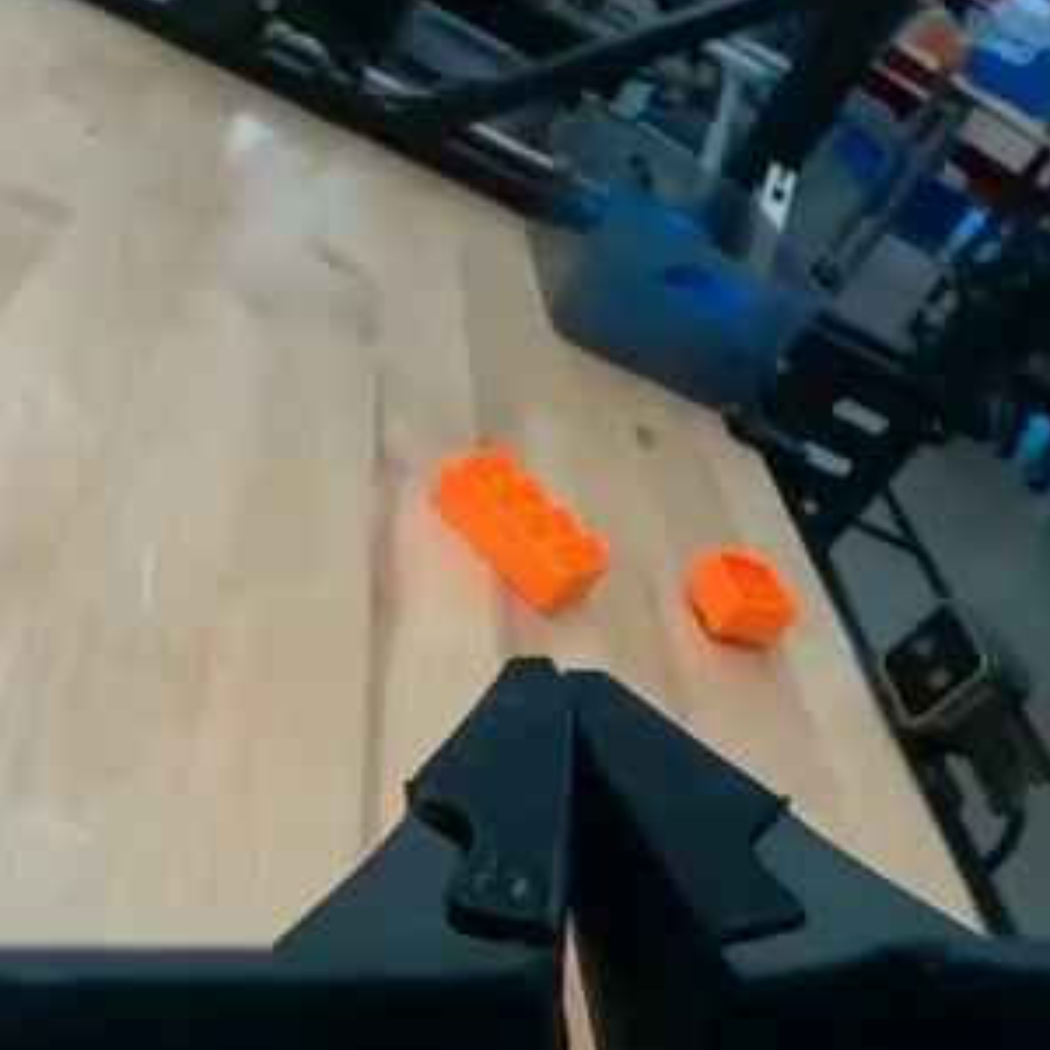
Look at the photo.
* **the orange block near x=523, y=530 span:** 7.1 cm.
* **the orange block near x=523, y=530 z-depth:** 41.6 cm.
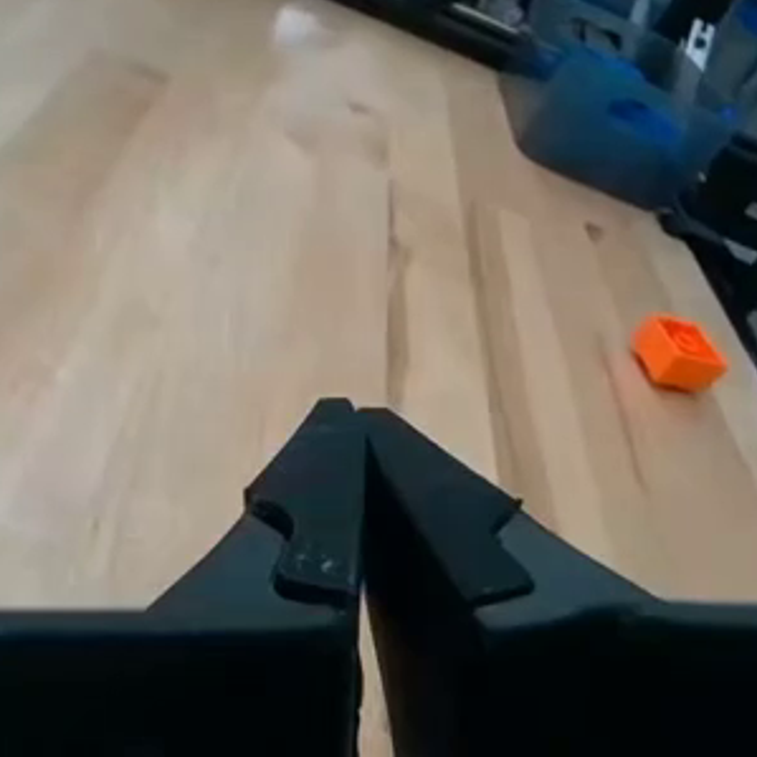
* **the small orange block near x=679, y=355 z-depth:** 41.0 cm.
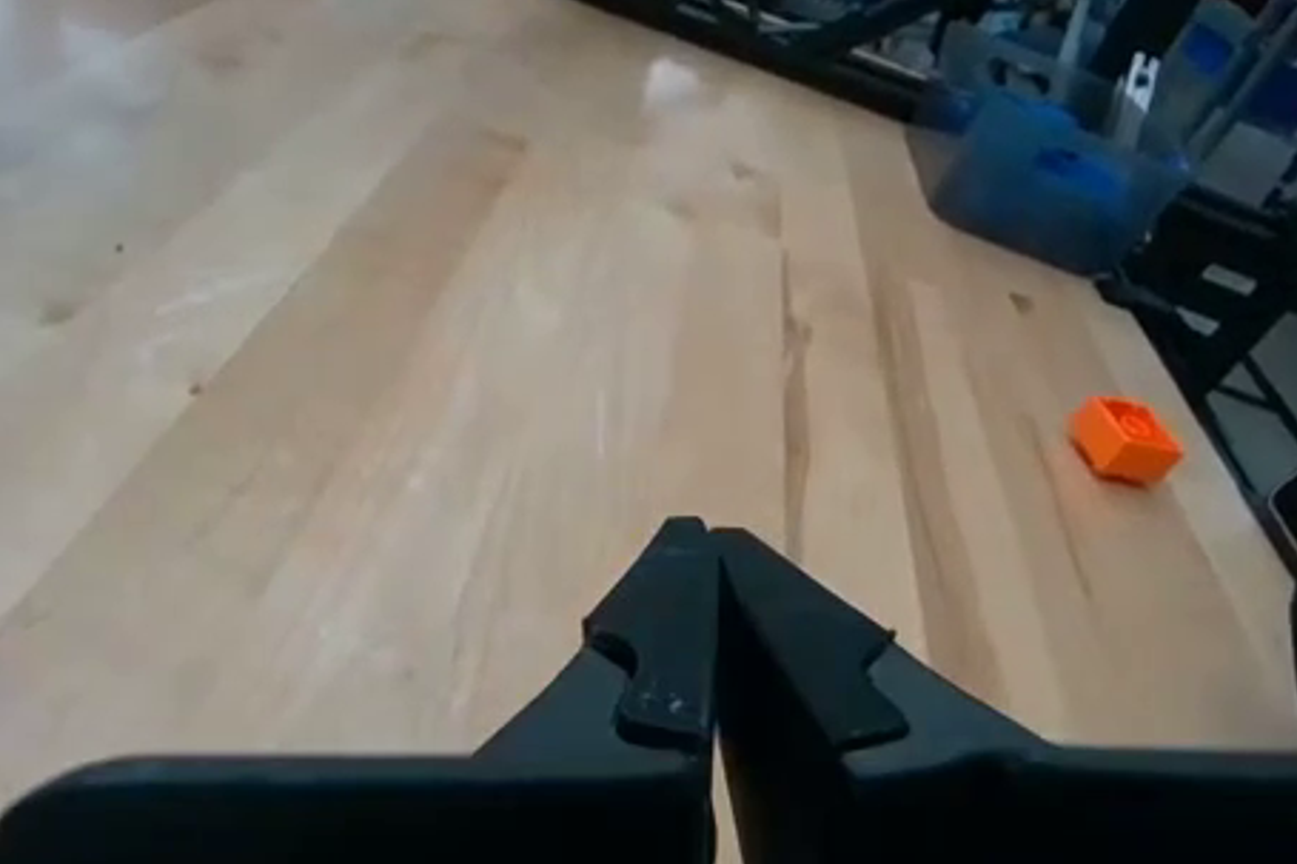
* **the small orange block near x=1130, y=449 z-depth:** 39.8 cm.
